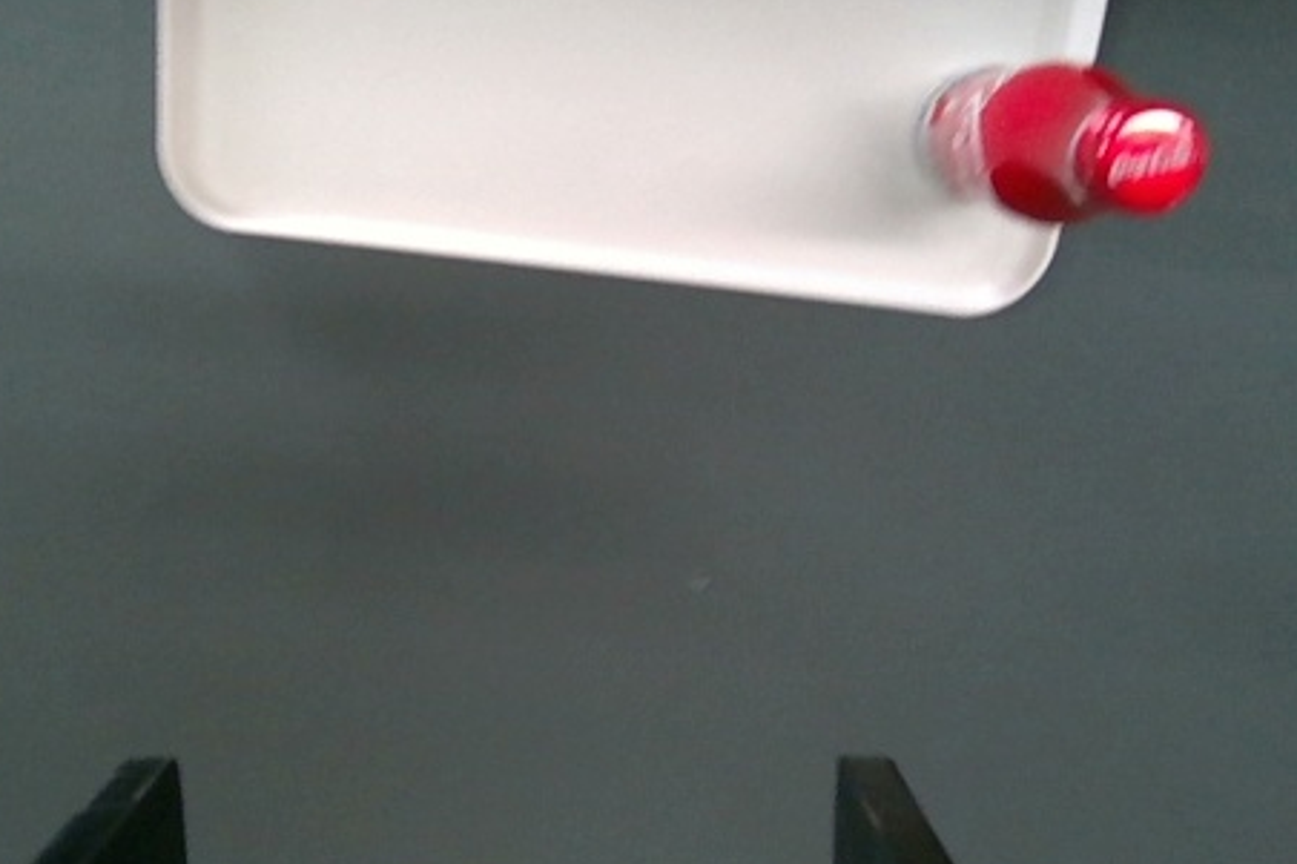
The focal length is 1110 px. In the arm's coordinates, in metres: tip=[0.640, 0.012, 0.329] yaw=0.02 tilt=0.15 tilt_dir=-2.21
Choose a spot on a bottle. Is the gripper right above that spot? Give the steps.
Bottle: at (1060, 144)
Going straight down, the gripper lands at: (615, 335)
Offset right in the image ~ 0.135 m
Offset up in the image ~ 0.079 m
Image right, in the arm's axes = (cos(yaw), sin(yaw)) = (cos(0.02), sin(0.02)) = (1.000, 0.020)
Image up, in the arm's axes = (-sin(yaw), cos(yaw)) = (-0.020, 1.000)
Move = offset right * image right + offset up * image up = 0.135 * (1.000, 0.020) + 0.079 * (-0.020, 1.000) = (0.133, 0.082) m
Goal = tip + move = (0.640, 0.012) + (0.133, 0.082) = (0.773, 0.094) m
Length of the move = sqrt(0.133**2 + 0.082**2) = 0.156 m
Lined up (within 0.02 m)? 0.156 >= 0.02, so no
